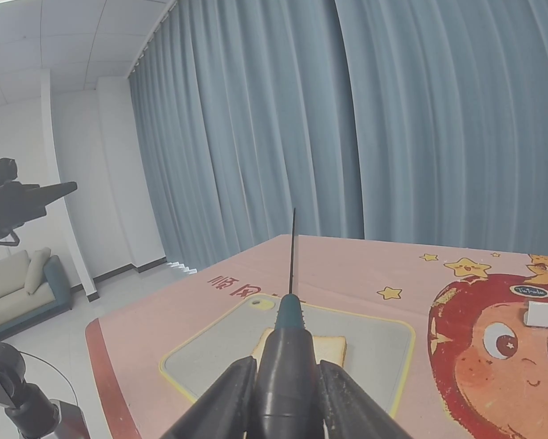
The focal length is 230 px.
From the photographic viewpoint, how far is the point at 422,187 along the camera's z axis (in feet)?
2.697

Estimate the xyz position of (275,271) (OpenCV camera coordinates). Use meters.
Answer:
(0.002, 0.105, 0.460)

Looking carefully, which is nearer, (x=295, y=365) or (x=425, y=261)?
(x=295, y=365)

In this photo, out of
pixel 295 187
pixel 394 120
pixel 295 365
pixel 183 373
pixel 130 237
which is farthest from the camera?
pixel 130 237

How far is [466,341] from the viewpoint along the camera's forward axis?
0.567ft

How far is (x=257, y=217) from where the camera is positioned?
1.594 m

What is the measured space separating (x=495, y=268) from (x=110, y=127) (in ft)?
12.613

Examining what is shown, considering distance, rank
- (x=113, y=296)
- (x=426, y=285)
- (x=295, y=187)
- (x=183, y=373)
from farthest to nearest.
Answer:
1. (x=113, y=296)
2. (x=295, y=187)
3. (x=426, y=285)
4. (x=183, y=373)

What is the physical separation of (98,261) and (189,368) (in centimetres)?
352.9

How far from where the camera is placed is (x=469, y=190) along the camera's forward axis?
694mm

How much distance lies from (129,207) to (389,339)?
3.474m

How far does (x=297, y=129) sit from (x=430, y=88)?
2.156ft

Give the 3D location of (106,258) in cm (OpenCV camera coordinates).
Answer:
(-239.9, 50.8, 287.1)

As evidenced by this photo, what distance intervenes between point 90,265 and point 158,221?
117.2 centimetres

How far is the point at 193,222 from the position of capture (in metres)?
2.274

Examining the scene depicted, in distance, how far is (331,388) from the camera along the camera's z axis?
2.45 inches

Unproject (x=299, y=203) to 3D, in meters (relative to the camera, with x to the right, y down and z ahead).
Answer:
(0.141, -0.090, 1.302)

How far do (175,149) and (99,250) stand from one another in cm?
195.2

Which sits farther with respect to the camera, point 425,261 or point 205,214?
point 205,214

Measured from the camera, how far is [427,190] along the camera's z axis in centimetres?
81.4

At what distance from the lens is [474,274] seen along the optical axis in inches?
11.26

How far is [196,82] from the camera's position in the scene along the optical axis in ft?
5.505

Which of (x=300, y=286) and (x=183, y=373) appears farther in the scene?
(x=300, y=286)
